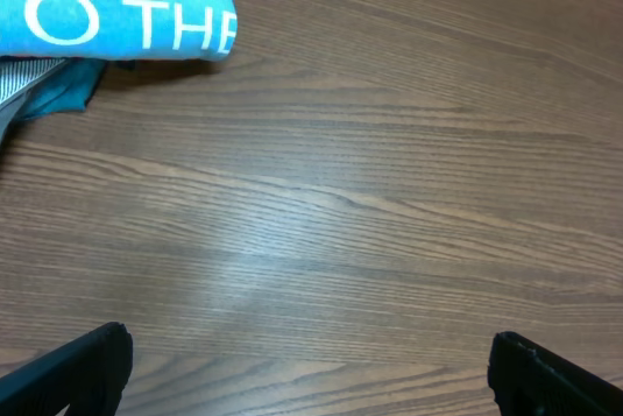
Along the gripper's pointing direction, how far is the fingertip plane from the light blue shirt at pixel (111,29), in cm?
20.8 cm in the pointing direction.
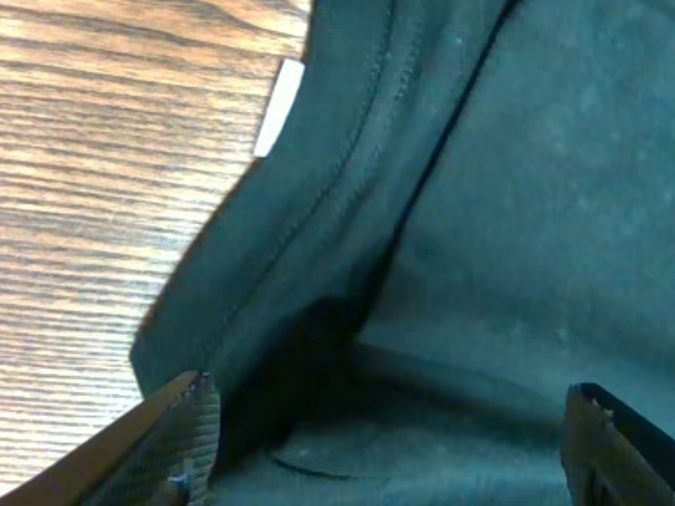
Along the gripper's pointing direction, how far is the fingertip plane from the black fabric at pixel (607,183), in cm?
7.8 cm in the pointing direction.
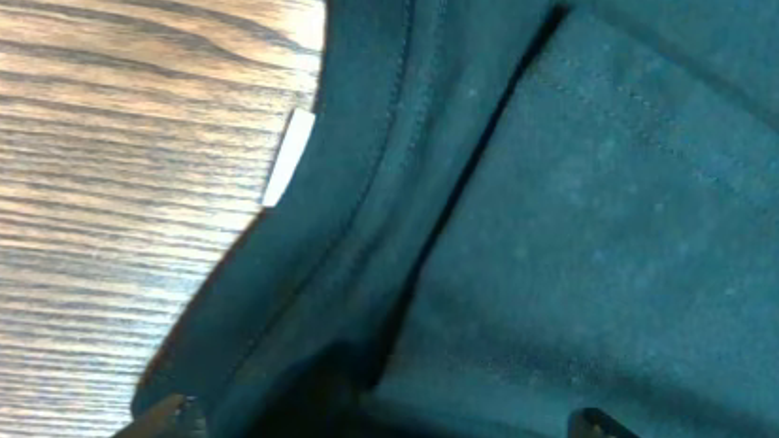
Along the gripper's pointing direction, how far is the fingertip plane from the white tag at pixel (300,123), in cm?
7.7 cm in the pointing direction.
